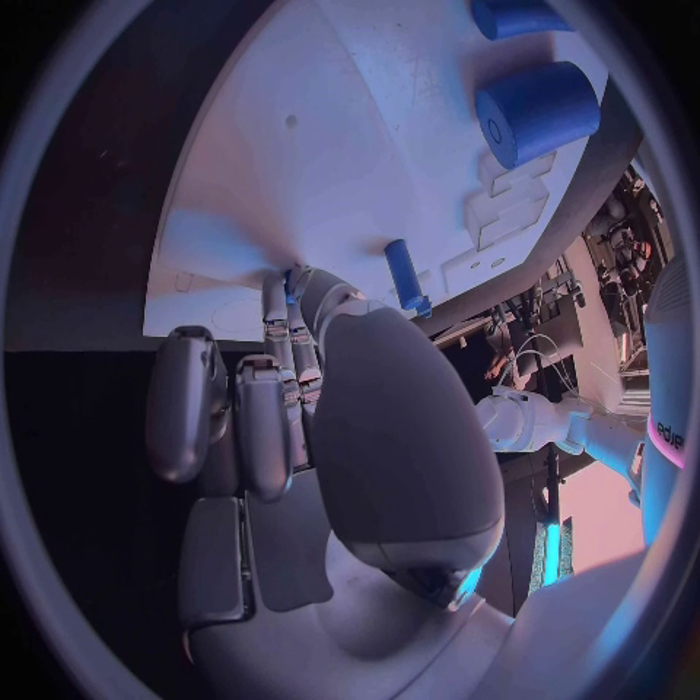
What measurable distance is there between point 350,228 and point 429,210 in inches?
2.36

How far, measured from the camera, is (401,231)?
138mm

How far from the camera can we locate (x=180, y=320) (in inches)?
5.68

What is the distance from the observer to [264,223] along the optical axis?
0.099m

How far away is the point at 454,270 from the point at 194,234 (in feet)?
0.820

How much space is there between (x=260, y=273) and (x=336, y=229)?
6.2cm

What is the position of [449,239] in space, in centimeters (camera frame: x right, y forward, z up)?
(10.1, 16.1, 8.4)

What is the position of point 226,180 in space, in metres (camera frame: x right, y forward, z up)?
(-0.054, 0.068, 0.063)

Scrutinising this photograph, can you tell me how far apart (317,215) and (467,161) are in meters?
0.099

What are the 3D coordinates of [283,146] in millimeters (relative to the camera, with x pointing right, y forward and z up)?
(-26, 65, 71)

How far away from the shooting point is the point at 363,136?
7.0cm

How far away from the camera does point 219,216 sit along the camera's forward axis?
8.2cm

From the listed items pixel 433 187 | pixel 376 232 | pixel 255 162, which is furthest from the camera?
pixel 376 232

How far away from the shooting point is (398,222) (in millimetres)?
129

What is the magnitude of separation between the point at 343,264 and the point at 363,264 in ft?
0.064

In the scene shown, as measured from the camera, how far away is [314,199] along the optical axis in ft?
0.313

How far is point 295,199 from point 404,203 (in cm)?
7.1

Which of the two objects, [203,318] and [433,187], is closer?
[433,187]

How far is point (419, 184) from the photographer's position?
100 millimetres

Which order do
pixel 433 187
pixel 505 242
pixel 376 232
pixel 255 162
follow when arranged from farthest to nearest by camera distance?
pixel 505 242 > pixel 376 232 > pixel 433 187 > pixel 255 162

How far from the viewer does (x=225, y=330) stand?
192 millimetres

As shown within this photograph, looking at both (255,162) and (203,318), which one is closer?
(255,162)

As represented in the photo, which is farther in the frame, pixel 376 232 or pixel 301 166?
pixel 376 232
